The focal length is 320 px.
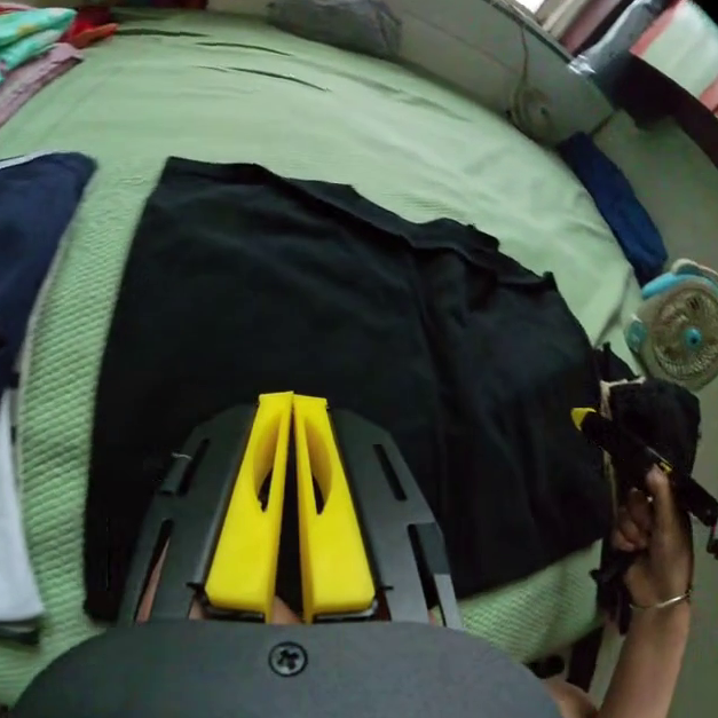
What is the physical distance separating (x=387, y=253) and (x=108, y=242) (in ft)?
0.789

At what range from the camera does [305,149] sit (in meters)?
0.342

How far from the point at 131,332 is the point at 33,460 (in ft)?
0.346

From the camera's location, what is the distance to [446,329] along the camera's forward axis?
28.8 cm

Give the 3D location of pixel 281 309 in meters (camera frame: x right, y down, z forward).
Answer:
(-0.056, -0.037, 0.232)

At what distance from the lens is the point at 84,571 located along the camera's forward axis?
0.110 meters

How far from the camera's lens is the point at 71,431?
0.137 meters

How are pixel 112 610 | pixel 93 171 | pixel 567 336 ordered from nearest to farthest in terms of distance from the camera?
pixel 112 610 → pixel 93 171 → pixel 567 336

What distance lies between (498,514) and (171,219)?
358 mm

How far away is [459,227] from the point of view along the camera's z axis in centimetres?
35.1

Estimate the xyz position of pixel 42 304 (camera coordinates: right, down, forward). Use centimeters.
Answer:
(-21.5, -5.1, 15.2)

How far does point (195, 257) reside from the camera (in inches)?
8.37

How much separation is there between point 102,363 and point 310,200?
0.742 ft

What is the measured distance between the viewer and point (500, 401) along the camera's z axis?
0.288m

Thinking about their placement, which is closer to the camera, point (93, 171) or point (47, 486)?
point (47, 486)

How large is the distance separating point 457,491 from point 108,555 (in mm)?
247

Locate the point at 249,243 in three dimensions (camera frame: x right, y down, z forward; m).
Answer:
(-0.084, -0.095, 0.240)

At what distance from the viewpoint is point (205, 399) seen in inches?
7.16

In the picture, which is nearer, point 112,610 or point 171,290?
point 112,610

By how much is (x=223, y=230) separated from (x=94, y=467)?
19.7cm

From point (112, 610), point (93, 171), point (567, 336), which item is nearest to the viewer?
point (112, 610)

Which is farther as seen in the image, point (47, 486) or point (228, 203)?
point (228, 203)

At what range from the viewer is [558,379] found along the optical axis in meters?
0.336
